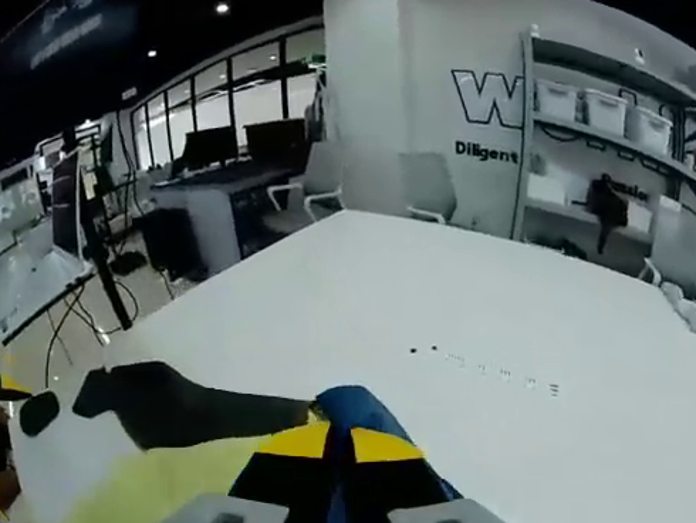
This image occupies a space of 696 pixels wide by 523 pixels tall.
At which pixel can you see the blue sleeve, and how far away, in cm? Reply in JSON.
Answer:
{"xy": [352, 424], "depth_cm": 10.6}

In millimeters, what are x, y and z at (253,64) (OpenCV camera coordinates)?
(-1209, -2682, 3254)

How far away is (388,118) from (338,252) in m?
1.891

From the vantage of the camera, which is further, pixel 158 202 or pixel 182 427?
pixel 158 202

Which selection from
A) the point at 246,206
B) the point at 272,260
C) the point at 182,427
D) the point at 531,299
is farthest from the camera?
the point at 246,206

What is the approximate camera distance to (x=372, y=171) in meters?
2.419

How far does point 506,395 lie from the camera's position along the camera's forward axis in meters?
0.332

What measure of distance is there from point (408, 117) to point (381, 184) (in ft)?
2.048

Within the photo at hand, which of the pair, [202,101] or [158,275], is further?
[202,101]

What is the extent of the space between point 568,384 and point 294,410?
1.305ft

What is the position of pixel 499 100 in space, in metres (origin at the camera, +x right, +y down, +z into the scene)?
(1.226, -1.325, 1.951)

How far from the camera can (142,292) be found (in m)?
2.027

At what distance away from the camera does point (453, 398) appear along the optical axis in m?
0.339

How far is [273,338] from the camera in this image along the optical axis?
45.6 cm

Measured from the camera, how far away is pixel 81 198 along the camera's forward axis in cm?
47.0

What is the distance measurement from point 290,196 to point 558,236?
81.72 inches

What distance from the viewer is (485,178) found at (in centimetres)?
223.4

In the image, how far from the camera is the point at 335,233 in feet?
2.870
